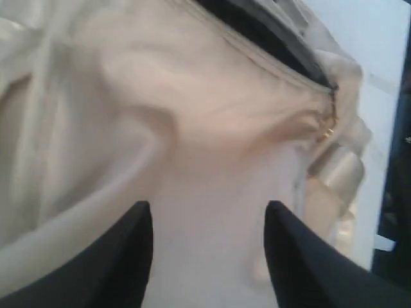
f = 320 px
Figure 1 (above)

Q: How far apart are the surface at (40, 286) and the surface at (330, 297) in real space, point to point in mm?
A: Approximately 59 millimeters.
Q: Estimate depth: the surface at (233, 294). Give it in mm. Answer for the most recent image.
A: Approximately 289 millimeters.
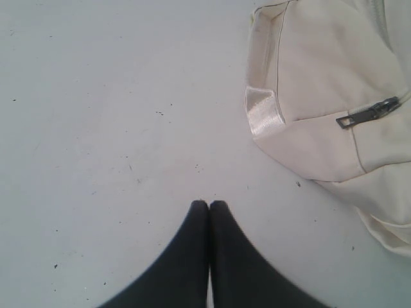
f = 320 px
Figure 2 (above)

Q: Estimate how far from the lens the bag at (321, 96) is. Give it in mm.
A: Approximately 249 millimeters.
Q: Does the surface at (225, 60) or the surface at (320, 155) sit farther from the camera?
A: The surface at (225, 60).
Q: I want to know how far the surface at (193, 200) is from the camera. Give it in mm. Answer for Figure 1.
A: Approximately 293 millimeters.
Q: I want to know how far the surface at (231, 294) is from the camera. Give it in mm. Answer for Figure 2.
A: Approximately 63 millimeters.
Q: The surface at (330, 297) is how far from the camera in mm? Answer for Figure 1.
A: Approximately 63 millimeters.
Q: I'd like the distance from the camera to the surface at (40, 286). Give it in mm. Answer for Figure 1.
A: Approximately 67 millimeters.
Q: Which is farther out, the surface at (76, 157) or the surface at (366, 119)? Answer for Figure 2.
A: The surface at (76, 157).
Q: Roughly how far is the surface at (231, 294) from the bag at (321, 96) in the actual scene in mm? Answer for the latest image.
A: Approximately 215 millimeters.
